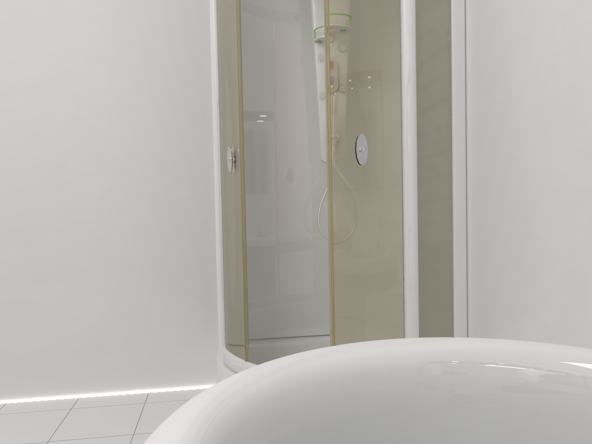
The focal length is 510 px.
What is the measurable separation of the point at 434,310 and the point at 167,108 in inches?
63.0

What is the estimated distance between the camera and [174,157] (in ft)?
8.41

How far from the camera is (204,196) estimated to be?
8.51ft

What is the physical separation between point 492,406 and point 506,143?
0.91 metres

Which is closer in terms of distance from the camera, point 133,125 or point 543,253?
point 543,253

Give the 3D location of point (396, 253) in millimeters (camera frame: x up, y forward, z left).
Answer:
(-111, 1812, -355)

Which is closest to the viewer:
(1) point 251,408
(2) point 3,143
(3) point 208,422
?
(3) point 208,422

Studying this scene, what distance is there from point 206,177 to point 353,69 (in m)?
1.09

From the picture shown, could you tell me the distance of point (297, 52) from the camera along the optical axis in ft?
8.57

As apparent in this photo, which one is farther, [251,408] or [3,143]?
[3,143]

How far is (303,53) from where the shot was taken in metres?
2.62

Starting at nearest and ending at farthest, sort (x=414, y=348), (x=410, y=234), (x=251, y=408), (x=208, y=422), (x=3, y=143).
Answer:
(x=208, y=422), (x=251, y=408), (x=414, y=348), (x=410, y=234), (x=3, y=143)

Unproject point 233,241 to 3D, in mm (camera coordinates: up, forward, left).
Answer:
(-80, 2112, 256)

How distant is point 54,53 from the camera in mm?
2461

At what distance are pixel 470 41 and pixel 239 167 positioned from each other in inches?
38.3

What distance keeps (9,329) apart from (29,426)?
1.68 ft

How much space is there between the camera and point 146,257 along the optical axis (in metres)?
2.56

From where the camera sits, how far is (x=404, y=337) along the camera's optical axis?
1.83 m

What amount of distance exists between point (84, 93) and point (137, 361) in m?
1.34

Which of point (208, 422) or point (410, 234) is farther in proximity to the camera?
point (410, 234)

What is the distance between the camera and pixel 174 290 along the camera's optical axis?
2.59 metres

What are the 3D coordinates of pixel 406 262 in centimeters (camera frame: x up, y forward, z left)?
(-14, 180, -39)

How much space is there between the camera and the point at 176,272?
258 cm
